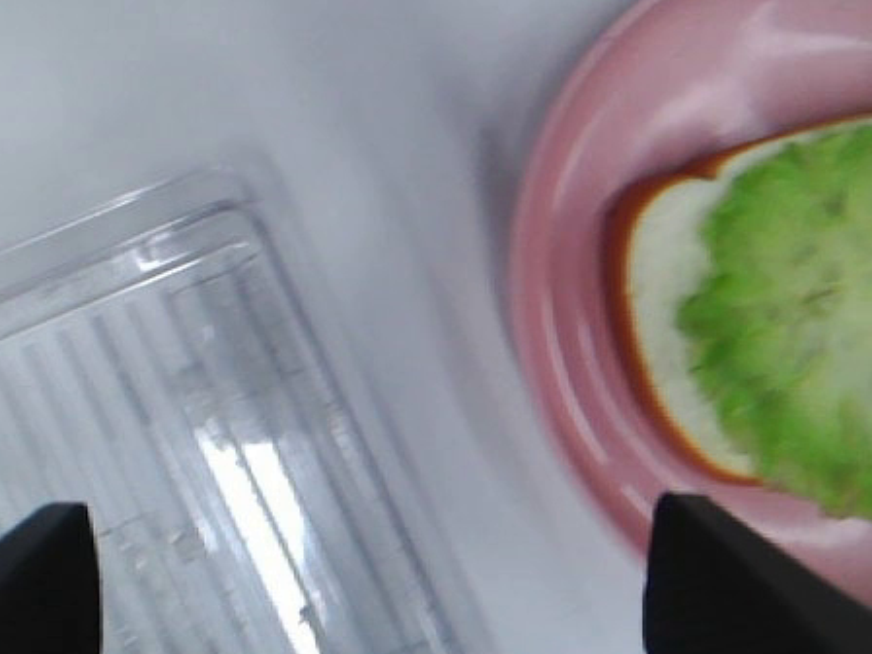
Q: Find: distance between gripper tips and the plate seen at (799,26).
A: roughly 245 millimeters
